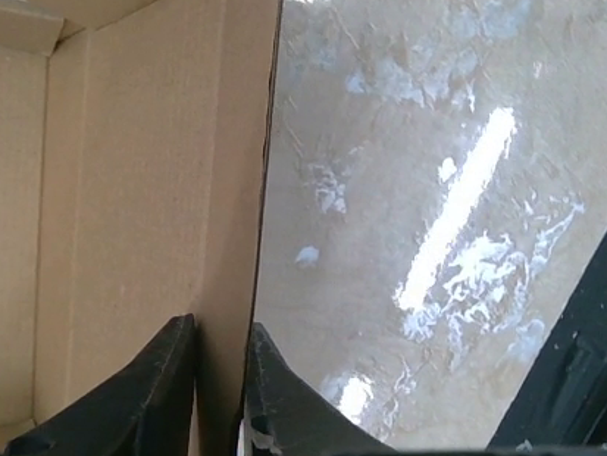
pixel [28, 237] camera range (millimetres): 241
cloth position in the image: can't see any cloth
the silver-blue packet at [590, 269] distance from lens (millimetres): silver-blue packet not visible
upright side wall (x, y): [222, 336]
